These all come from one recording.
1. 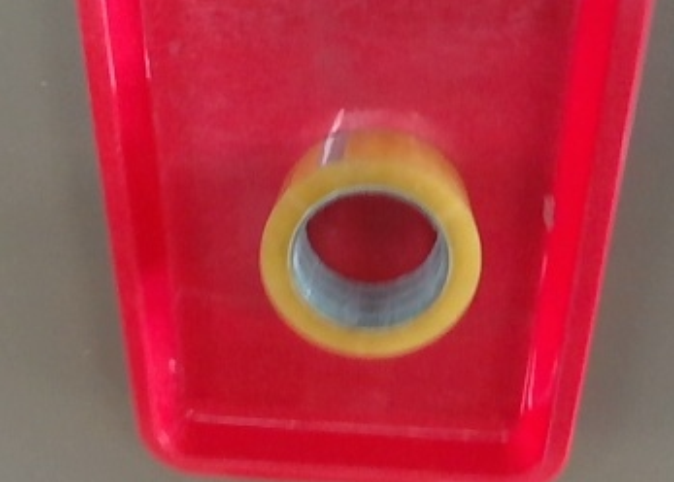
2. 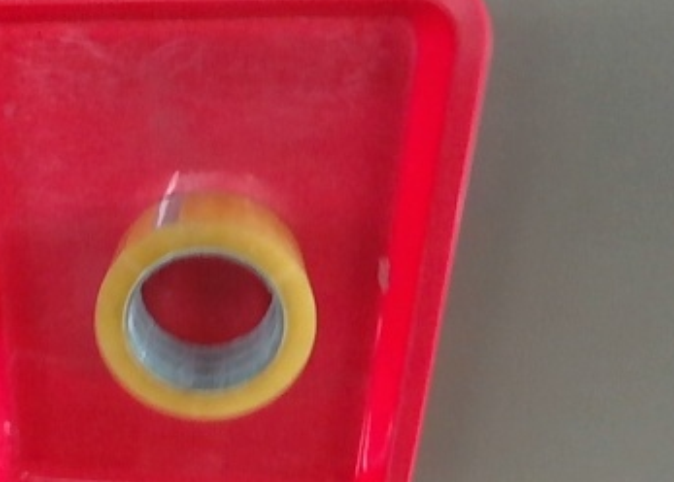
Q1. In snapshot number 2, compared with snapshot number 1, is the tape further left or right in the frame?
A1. Left.

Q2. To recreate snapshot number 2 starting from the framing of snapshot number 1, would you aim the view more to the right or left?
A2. Right.

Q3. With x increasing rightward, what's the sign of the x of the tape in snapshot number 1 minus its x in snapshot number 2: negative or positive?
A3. Positive.

